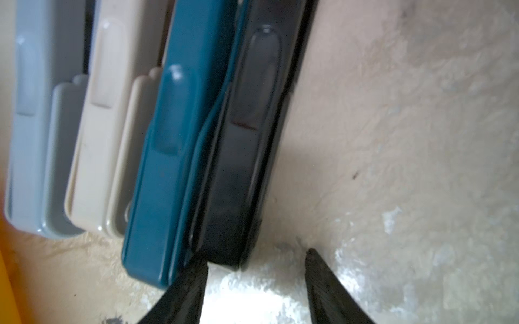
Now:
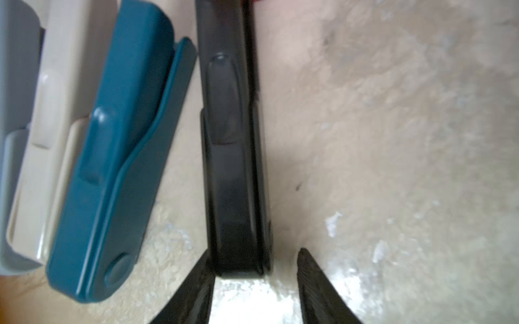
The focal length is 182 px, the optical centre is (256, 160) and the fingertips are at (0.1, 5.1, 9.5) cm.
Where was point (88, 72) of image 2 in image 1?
[151, 24]
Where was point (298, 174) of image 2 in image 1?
[356, 161]
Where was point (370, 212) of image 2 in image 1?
[436, 211]
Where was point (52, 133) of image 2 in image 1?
[113, 91]
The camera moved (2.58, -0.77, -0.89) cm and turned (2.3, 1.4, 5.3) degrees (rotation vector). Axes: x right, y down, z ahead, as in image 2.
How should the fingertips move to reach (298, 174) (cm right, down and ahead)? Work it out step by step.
Match in image 1: (356, 161)
Lens distortion: small
Corrected for the turn = (356, 161) rotated by (-2.3, -1.4, -5.3) degrees = (350, 159)
Disparity in x = 350 - 298 = 52 px
Pixels from centre = 350 - 256 = 94 px
Depth = (focal length * move right - pixels from centre * move ahead) / disparity = (182 * 2.58 - 94 * (-0.89)) / 52 = (469.56 - (-83.66)) / 52 = 553.22 / 52 = 10.6 cm
Right of the camera = (x - centre x) * depth / focal length = (298 - 256) * 10.6 / 182 = 2.4 cm
Down from the camera = (y - centre y) * depth / focal length = (174 - 160) * 10.6 / 182 = 0.8 cm
From the fingertips = (right, down, depth) - fingertips = (2.4, 0.8, 10.6) - (0.1, 5.1, 9.5) = (2.3, -4.3, 1.1) cm
If I closed now, would that point be between the fingertips? no
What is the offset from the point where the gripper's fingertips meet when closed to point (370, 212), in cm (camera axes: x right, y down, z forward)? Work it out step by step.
Match in image 1: (436, 211)
Lens distortion: small
Corrected for the turn = (436, 211) rotated by (-2.3, -1.4, -5.3) degrees = (433, 201)
Disparity in x = 433 - 370 = 63 px
Pixels from centre = 433 - 256 = 177 px
Depth = (focal length * move right - pixels from centre * move ahead) / disparity = (182 * 2.58 - 177 * (-0.89)) / 63 = (469.56 - (-157.53)) / 63 = 627.09 / 63 = 10.0 cm
Right of the camera ≈ 6.2 cm
Down from the camera ≈ 2.7 cm
From the fingertips = (right, down, depth) - fingertips = (6.2, 2.7, 10.0) - (0.1, 5.1, 9.5) = (6.1, -2.4, 0.5) cm
If I closed now, would that point be between the fingertips? no
